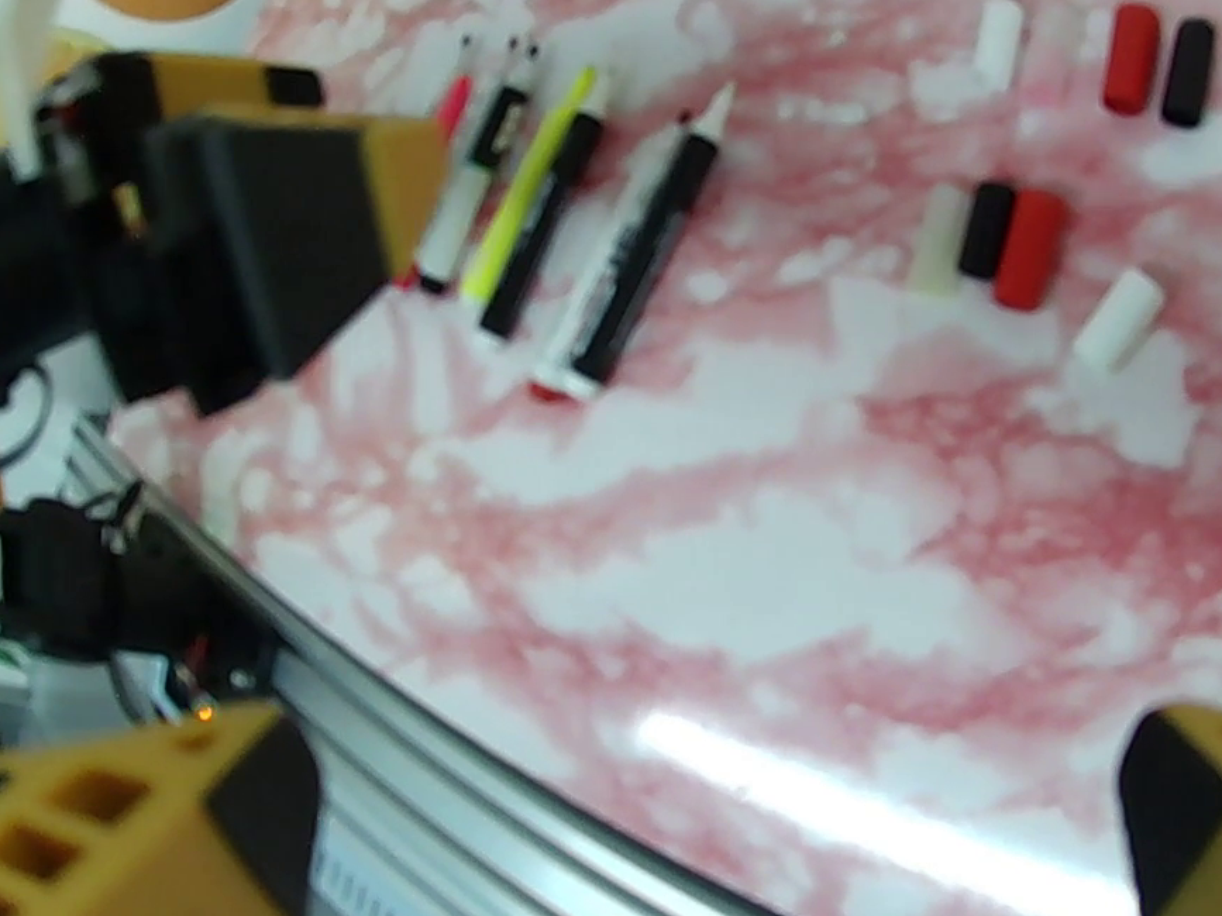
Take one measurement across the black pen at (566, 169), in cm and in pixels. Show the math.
True size: about 12.5 cm
Opposite edges: (490, 337), (607, 79)
Apparent size = sqrt((607 - 490)^2 + (337 - 79)^2) = 283 px
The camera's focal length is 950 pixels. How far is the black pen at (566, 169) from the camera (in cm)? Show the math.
Depth = focal length * true size / apparent size = 950 * 12.5 / 283 = 42.0 cm
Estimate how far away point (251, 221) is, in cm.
17.2
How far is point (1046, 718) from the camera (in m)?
0.252
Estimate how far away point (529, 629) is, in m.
0.359
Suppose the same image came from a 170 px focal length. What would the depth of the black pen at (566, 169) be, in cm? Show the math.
Depth = focal length * true size / apparent size = 170 * 12.5 / 283 = 7.5 cm
